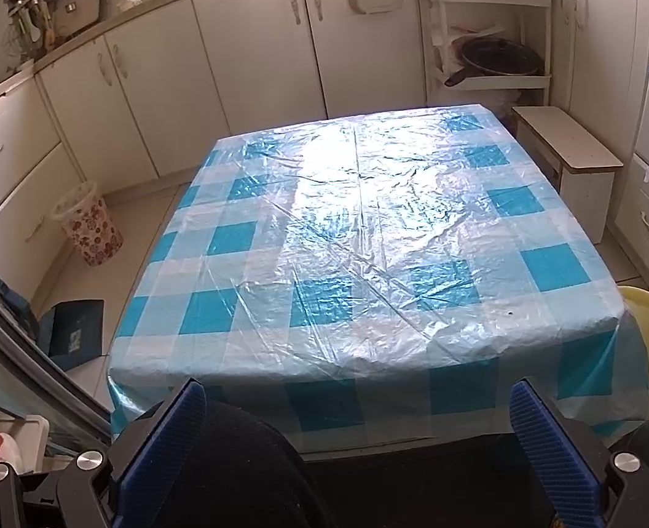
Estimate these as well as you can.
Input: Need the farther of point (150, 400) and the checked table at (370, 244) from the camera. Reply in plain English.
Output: Between point (150, 400) and the checked table at (370, 244), the greater distance from the camera belongs to the checked table at (370, 244).
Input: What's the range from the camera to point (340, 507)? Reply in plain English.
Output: From the viewpoint of this photo, point (340, 507) is 573 millimeters away.
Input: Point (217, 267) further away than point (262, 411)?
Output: yes
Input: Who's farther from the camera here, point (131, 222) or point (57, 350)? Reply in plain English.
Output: Of point (131, 222) and point (57, 350), the camera is farther from point (131, 222).
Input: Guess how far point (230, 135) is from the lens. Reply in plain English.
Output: From the look of it, point (230, 135) is 1361 millimeters from the camera.
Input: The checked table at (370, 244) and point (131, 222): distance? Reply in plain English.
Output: A straight line from the checked table at (370, 244) to point (131, 222) would be 1327 millimeters long.
